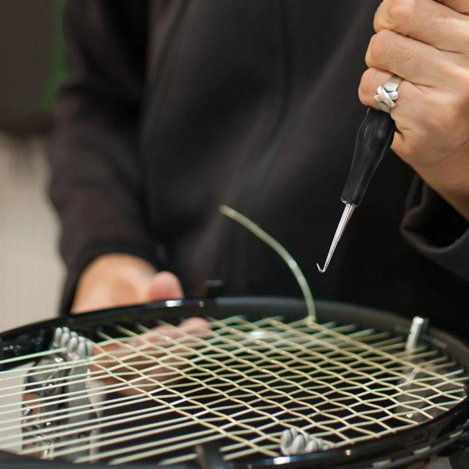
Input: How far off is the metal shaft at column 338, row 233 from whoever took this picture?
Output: Roughly 66.6 centimeters
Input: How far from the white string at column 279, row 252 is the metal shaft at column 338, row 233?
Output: Roughly 21.1 centimeters
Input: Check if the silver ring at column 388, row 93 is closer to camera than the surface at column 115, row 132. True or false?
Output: True
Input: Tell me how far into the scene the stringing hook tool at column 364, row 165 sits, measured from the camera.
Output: Roughly 64.8 centimeters
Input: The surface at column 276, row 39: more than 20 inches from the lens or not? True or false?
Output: True
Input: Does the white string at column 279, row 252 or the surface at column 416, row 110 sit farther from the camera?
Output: The white string at column 279, row 252
